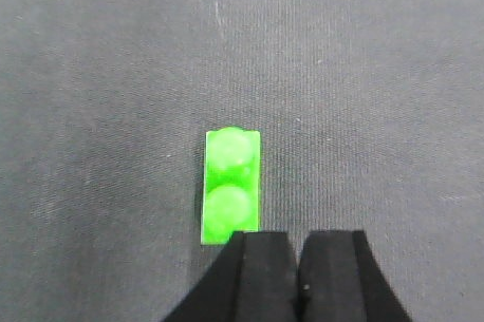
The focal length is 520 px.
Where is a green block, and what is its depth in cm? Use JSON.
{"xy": [231, 146], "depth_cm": 28.9}
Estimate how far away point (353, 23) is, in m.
0.355
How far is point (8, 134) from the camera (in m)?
0.331
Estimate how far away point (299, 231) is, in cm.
31.4
